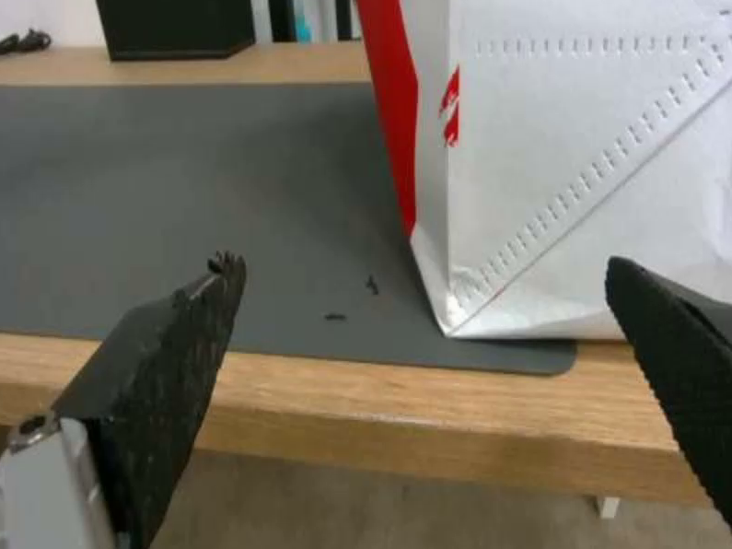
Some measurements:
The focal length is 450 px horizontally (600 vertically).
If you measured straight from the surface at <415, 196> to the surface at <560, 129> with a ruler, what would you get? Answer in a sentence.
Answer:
Taking depth into account, the surface at <415, 196> and the surface at <560, 129> are 73 mm apart.
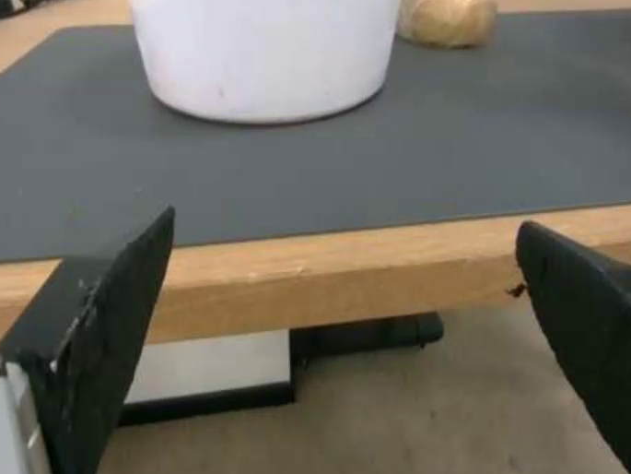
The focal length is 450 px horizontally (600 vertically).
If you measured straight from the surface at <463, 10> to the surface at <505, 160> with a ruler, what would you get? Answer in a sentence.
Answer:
Taking depth into account, the surface at <463, 10> and the surface at <505, 160> are 206 mm apart.
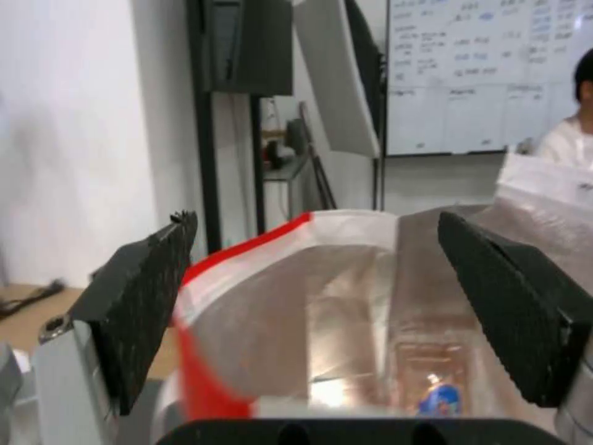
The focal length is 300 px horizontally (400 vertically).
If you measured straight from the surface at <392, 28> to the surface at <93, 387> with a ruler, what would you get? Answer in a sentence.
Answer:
Taking depth into account, the surface at <392, 28> and the surface at <93, 387> are 2754 mm apart.
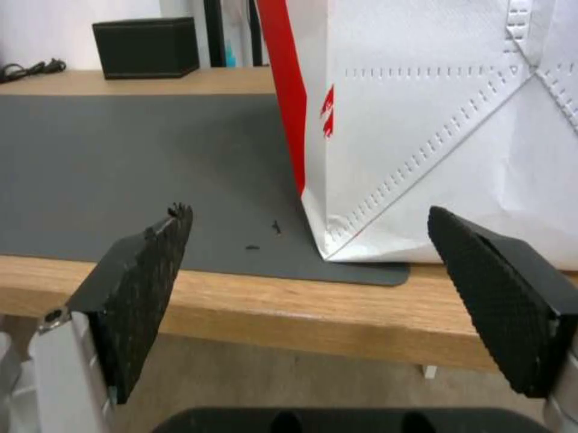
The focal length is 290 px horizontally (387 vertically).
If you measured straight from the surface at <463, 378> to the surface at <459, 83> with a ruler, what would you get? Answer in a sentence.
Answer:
Taking depth into account, the surface at <463, 378> and the surface at <459, 83> are 1072 mm apart.
